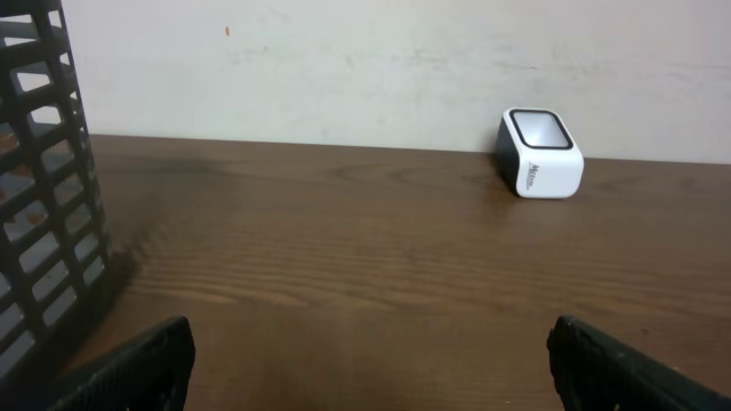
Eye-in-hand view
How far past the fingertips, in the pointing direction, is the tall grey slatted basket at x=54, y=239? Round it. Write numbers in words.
fifteen centimetres
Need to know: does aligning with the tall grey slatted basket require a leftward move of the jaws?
yes
